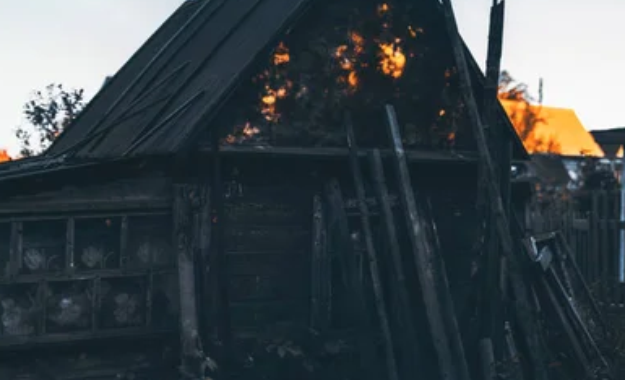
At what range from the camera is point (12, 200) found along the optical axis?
789cm

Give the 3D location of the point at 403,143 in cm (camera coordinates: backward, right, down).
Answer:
(-983, 101, -51)

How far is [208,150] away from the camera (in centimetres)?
852

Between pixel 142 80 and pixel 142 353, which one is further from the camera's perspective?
pixel 142 80

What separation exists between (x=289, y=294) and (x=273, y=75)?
7.47 feet

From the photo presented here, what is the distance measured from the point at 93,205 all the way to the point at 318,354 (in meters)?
2.66

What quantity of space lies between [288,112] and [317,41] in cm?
85

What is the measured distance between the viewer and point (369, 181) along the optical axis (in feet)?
31.2

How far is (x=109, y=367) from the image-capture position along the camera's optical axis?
8.33m

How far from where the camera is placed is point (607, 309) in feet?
40.3

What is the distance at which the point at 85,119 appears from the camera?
13.5 m

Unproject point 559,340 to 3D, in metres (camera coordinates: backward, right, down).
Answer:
(-10.03, 2.79, 1.70)

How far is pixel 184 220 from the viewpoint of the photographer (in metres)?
8.48

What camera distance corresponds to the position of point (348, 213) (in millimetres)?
9376

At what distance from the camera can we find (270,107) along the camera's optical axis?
899 cm

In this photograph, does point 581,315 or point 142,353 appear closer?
point 142,353

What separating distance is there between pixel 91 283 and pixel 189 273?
92cm

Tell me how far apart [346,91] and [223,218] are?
1.97m

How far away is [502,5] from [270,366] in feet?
13.4

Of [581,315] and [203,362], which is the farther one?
[581,315]

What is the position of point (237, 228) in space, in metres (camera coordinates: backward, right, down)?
(-8.85, -0.75, 0.39)

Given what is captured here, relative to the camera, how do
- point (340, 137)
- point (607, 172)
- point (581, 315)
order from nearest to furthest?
point (340, 137) < point (581, 315) < point (607, 172)

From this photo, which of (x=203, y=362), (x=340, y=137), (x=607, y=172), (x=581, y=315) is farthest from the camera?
(x=607, y=172)
